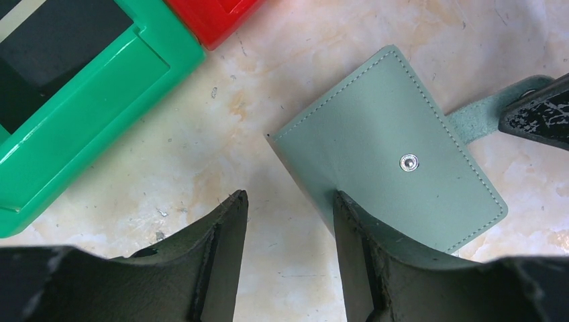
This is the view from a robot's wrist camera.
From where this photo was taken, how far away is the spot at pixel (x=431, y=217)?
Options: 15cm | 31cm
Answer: 15cm
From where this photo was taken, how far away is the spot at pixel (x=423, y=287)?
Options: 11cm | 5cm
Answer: 5cm
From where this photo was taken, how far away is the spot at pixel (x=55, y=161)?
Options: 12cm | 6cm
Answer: 12cm
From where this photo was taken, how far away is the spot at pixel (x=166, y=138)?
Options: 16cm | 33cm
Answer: 16cm
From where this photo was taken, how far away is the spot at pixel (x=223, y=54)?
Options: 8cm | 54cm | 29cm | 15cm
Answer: 15cm
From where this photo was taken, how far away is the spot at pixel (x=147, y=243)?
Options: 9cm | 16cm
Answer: 16cm
